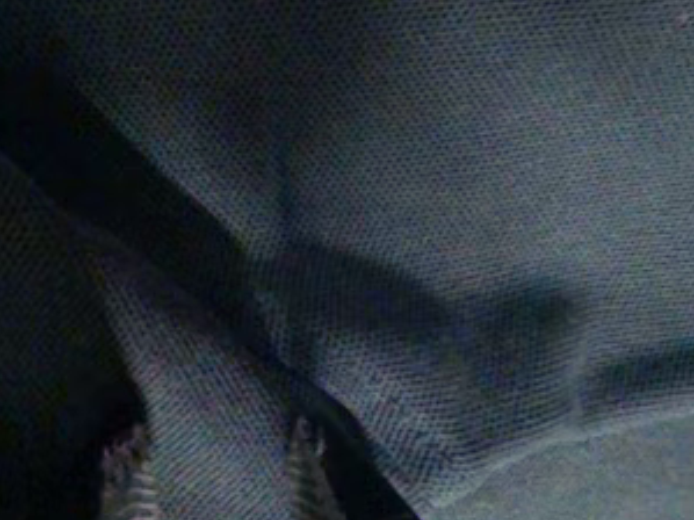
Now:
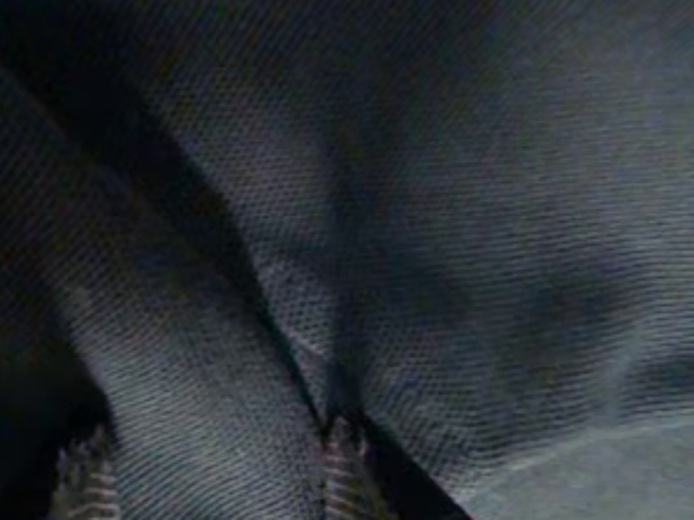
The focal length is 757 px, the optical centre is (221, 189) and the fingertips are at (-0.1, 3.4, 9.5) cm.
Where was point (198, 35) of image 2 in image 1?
[170, 101]
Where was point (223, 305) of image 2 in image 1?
[216, 338]
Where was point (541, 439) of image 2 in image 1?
[517, 440]
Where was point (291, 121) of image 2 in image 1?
[259, 168]
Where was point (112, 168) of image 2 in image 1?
[98, 225]
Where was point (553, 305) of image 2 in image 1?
[510, 315]
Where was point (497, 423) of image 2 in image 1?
[475, 428]
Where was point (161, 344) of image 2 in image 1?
[159, 378]
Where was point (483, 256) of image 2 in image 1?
[444, 277]
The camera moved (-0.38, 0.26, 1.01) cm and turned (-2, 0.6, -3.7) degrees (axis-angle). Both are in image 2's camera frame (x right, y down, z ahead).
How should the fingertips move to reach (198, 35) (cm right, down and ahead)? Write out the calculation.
In image 1: (170, 101)
Lens distortion: small
With the camera's turn undone = (170, 101) rotated by (2, -0.6, 3.7) degrees = (168, 71)
Shift in y = 71 - 35 = 36 px
Pixels from centre = 71 - 189 = -118 px
Depth = (focal length × move down - pixels from centre × move ahead) / shift = (757 × 0.26 - (-118) × 1.01) / 36 = (196.82 - (-119.18)) / 36 = 316 / 36 = 8.8 cm
Right of the camera = (x - centre x) × depth / focal length = (198 - 221) × 8.8 / 757 = -0.3 cm
Down from the camera = (y - centre y) × depth / focal length = (35 - 189) × 8.8 / 757 = -1.8 cm
From the fingertips = (right, down, depth) - fingertips = (-0.3, -1.8, 8.8) - (-0.1, 3.4, 9.5) = (-0.2, -5.2, -0.7) cm
Would the fingertips close on that exact spot? no
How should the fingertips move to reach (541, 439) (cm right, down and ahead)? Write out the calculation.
In image 1: (517, 440)
Lens distortion: small
With the camera's turn undone = (517, 440) rotated by (2, -0.6, 3.7) degrees = (489, 428)
Shift in x = 489 - 541 = -52 px
Pixels from centre = 489 - 221 = 268 px
Depth = (focal length × move right - pixels from centre × move ahead) / shift = (757 × (-0.38) - 268 × 1.01) / (-52) = (-287.66 - 270.68) / (-52) = -558.34 / (-52) = 10.7 cm
Right of the camera = (x - centre x) × depth / focal length = (541 - 221) × 10.7 / 757 = 4.5 cm
Down from the camera = (y - centre y) × depth / focal length = (439 - 189) × 10.7 / 757 = 3.5 cm
From the fingertips = (right, down, depth) - fingertips = (4.5, 3.5, 10.7) - (-0.1, 3.4, 9.5) = (4.6, 0.1, 1.2) cm
Would the fingertips close on that exact spot? maybe
